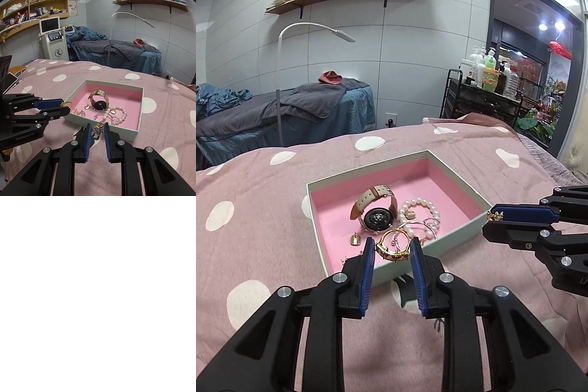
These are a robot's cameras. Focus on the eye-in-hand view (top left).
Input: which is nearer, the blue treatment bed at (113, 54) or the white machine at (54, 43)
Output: blue treatment bed
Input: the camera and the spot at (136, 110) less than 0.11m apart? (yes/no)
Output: No.
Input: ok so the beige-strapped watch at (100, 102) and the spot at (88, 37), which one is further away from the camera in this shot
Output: spot at (88, 37)
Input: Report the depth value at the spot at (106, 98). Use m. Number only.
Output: 0.242
